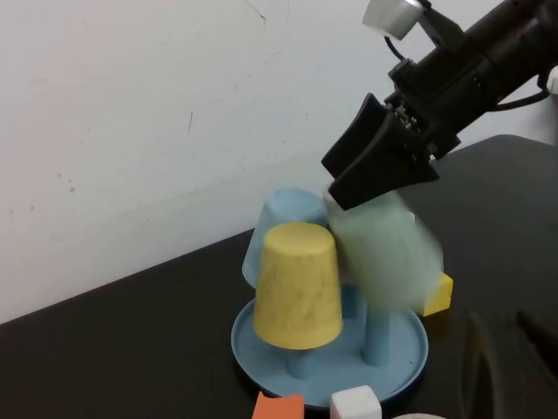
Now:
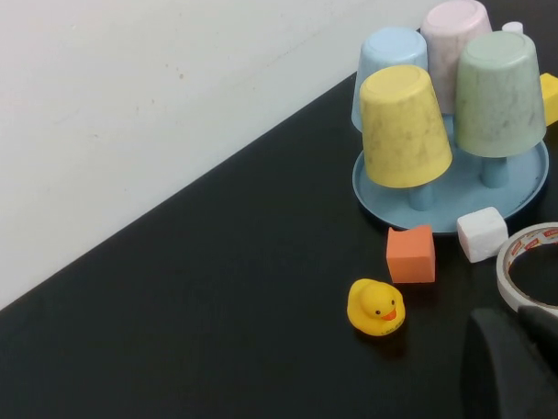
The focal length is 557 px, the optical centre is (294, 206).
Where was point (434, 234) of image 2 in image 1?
[306, 407]
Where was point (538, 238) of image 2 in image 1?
out of view
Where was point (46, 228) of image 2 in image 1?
out of view
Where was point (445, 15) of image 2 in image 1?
hidden
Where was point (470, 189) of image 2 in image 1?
[349, 364]
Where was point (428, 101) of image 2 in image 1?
[326, 264]
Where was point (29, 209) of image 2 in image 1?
out of view
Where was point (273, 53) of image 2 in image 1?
[178, 188]
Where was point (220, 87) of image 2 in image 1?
[115, 208]
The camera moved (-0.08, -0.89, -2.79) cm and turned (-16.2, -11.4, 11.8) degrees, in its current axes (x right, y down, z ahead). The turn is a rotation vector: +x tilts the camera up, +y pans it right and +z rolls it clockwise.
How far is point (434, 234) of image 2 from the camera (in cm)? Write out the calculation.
Match in image 1: (306, 407)
Lens distortion: small
Without the rotation = (306, 407) rotated by (16.2, 11.4, -11.8) degrees = (439, 228)
Disparity in y = 228 - 234 = -6 px, too small to triangulate
Estimated depth: about 54.5 cm
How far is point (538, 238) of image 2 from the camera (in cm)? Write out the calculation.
Match in image 1: out of view, so can't triangulate
Estimated depth: about 50.1 cm
